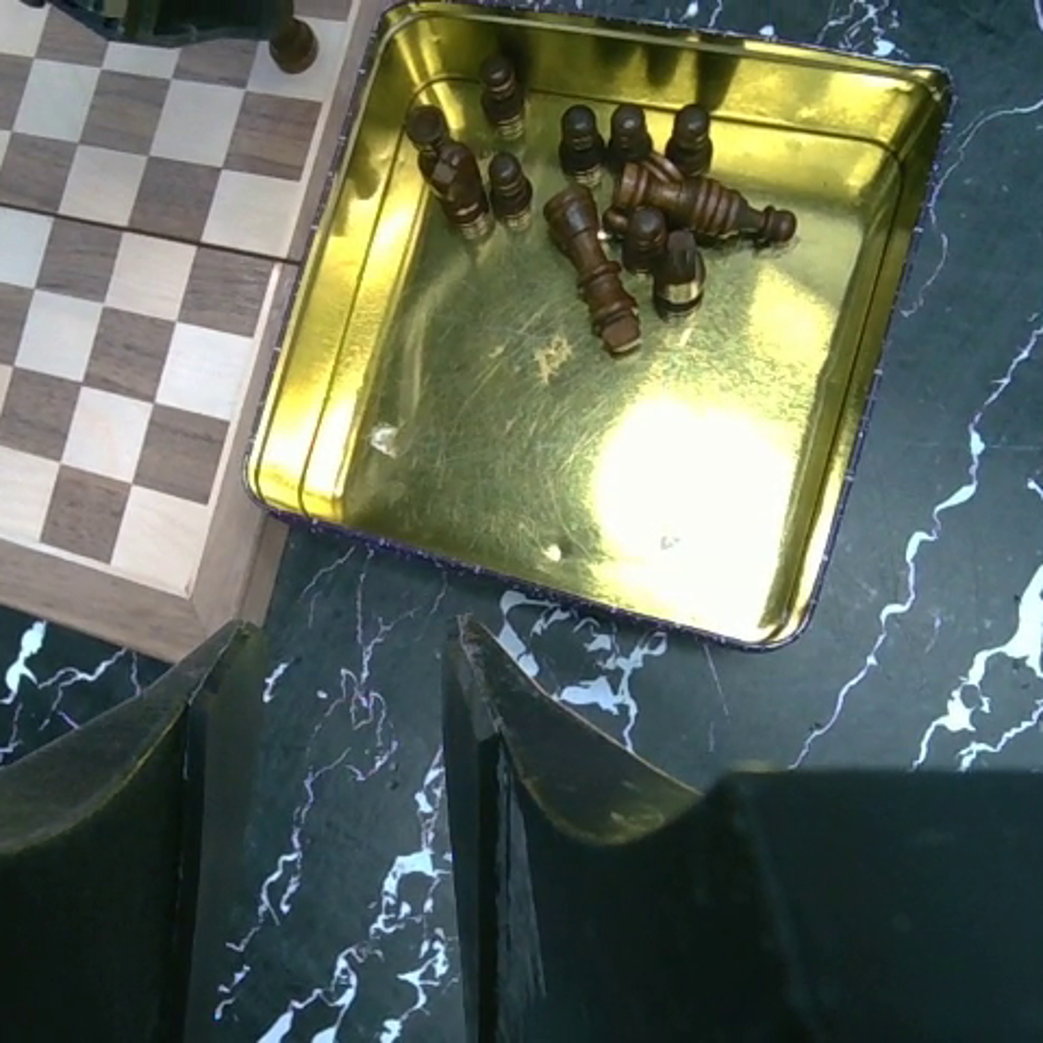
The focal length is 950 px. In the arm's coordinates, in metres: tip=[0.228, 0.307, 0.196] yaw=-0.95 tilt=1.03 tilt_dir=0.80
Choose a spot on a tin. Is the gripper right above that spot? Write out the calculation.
Tin: at (494, 435)
Spot straight below the gripper: (511, 646)
Gap right in the image ≈ -0.004 m
Gap up in the image ≈ 0.072 m
Image right, in the arm's axes = (cos(yaw), sin(yaw)) = (cos(-0.95), sin(-0.95)) = (0.582, -0.813)
Image up, in the arm's axes = (-sin(yaw), cos(yaw)) = (0.813, 0.582)
Move = gap right · image right + gap up · image up = -0.004 · (0.582, -0.813) + 0.072 · (0.813, 0.582) = (0.056, 0.045) m
Target = tip + move = (0.228, 0.307) + (0.056, 0.045) = (0.284, 0.352) m
Length of the move = √(0.056² + 0.045²) = 0.072 m
Lined up (within 0.02 m)? 0.072 ≥ 0.02, so no
